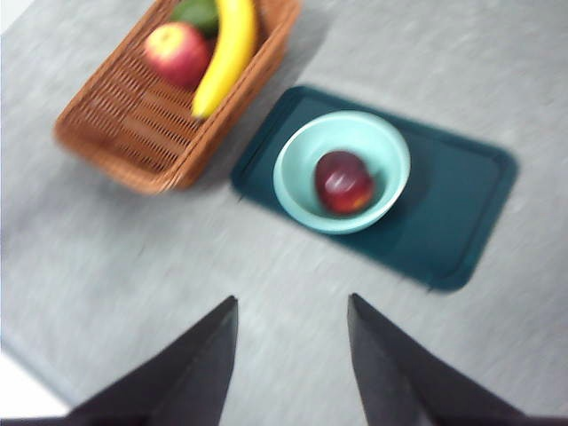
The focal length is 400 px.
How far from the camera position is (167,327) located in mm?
400

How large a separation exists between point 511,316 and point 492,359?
0.041 m

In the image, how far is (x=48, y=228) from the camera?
482 millimetres

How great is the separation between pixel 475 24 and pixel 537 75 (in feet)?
0.324

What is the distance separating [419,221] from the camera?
1.272ft

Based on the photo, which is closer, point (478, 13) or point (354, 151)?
point (354, 151)

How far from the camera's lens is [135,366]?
15.38 inches

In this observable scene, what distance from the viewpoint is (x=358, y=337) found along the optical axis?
0.104 m

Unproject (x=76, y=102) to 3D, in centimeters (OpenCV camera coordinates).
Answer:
(-25.1, -12.8, 47.1)

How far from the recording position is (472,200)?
0.385 m

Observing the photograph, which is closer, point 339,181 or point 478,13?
point 339,181

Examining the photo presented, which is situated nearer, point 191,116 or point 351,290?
point 351,290

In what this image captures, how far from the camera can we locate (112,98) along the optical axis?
0.499 metres

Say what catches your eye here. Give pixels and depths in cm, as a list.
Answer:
- teal bowl (297, 169): 40.1 cm
- dark tray (453, 204): 38.7 cm
- wicker basket (142, 124): 50.6 cm

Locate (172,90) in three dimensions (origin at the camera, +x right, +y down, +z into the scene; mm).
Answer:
(-153, -158, 519)

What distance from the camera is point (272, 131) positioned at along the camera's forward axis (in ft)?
1.534

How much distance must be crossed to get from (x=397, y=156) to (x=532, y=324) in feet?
0.590

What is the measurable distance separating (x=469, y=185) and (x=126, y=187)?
38.2 cm
